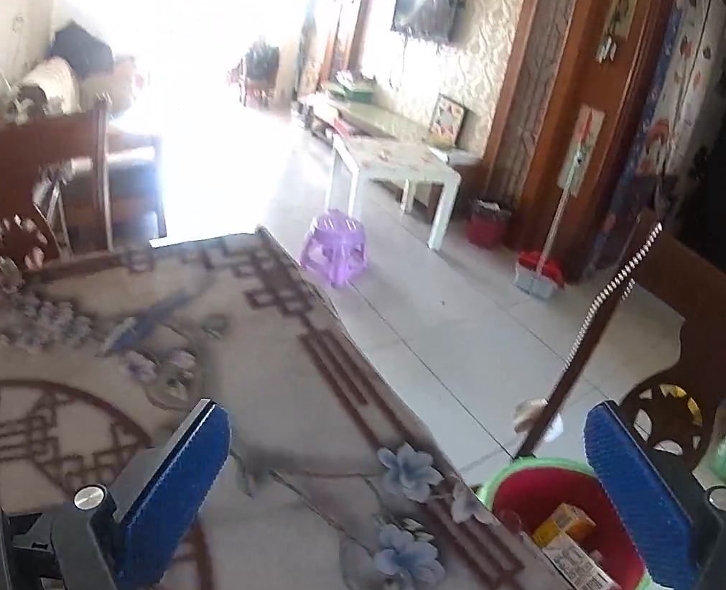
Between the spot at pixel (167,293) and the spot at pixel (627,123), the one more in the foreground is the spot at pixel (167,293).
From the lens, the spot at pixel (542,524) is about 0.5m away.
Measured from the camera, the spot at pixel (442,348) sits behind the spot at pixel (80,266) by 1.1m.
The depth at the spot at pixel (113,193) is 1.8m.
The distance between the lens and the spot at pixel (555,230) is 2.0m.
